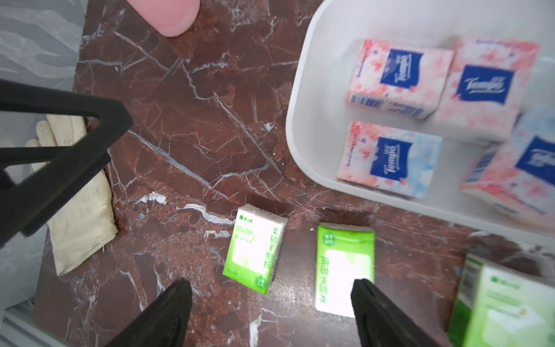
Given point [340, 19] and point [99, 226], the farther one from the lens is point [99, 226].
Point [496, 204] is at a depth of 0.157 metres.
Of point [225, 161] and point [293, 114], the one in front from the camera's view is point [293, 114].
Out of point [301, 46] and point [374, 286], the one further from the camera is point [301, 46].
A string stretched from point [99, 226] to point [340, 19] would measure 0.389 metres.
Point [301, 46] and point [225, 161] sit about 0.160 metres from each other.
